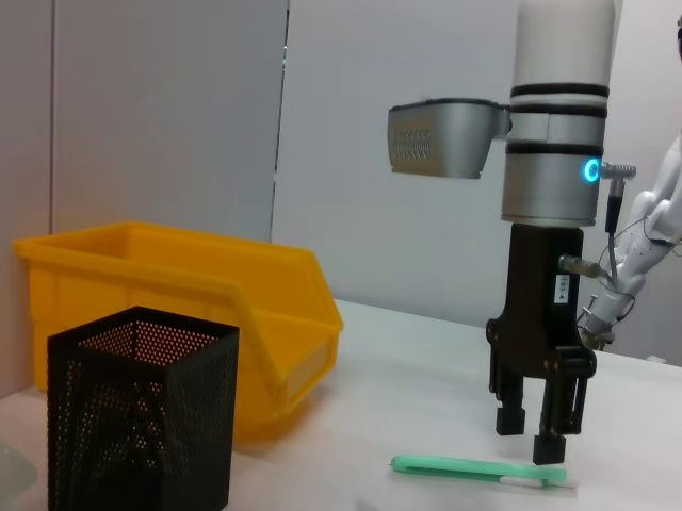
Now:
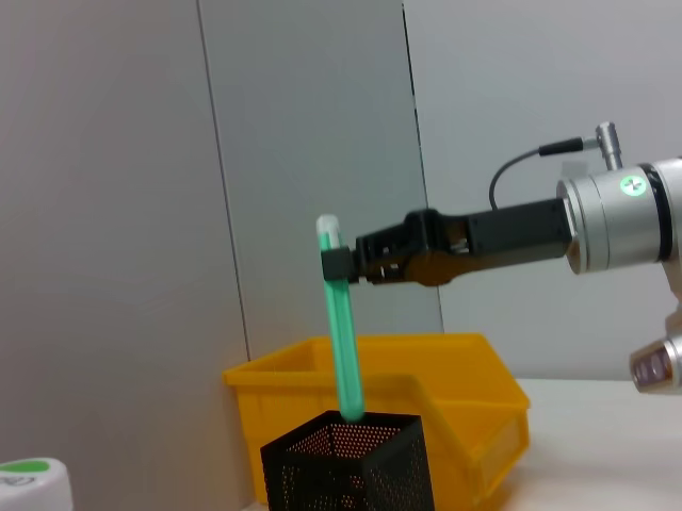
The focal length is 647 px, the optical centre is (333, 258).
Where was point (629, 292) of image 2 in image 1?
[451, 235]
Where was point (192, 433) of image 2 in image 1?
out of view
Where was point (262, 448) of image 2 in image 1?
[51, 337]
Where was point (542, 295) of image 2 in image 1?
[373, 223]
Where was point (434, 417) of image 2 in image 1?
[250, 329]
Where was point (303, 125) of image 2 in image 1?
out of view
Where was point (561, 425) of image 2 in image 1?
[365, 349]
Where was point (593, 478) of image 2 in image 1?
[386, 404]
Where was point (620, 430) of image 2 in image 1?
[417, 362]
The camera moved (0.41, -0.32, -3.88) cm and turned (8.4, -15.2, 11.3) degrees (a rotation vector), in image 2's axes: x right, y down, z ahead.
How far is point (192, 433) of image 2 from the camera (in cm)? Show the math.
In image 1: out of view, so can't triangulate
Estimated depth ≈ 52.6 cm
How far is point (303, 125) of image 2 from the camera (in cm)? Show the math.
In image 1: out of view, so can't triangulate
Estimated depth ≈ 68.2 cm
